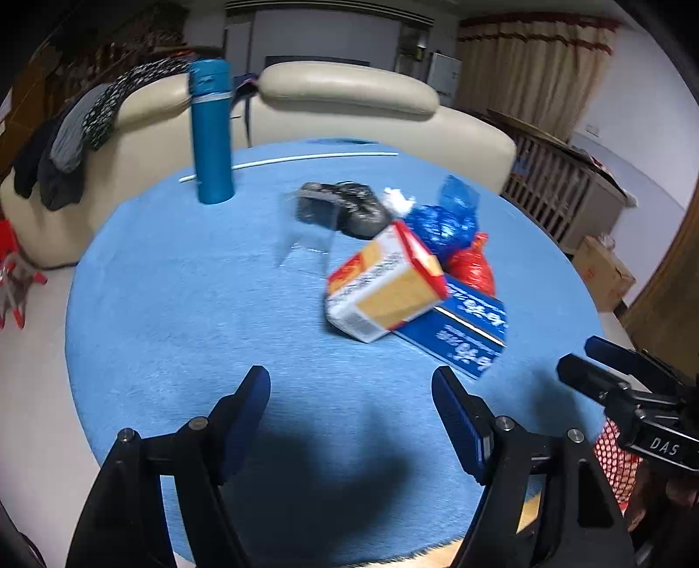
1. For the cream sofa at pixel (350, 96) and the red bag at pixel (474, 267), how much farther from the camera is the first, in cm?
32.3
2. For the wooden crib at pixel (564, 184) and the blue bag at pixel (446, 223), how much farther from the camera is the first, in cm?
107.4
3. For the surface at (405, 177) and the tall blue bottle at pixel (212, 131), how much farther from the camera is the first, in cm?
26.0
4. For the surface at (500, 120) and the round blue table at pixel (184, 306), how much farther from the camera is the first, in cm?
148.6
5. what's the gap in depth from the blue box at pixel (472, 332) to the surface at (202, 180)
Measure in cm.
13.5
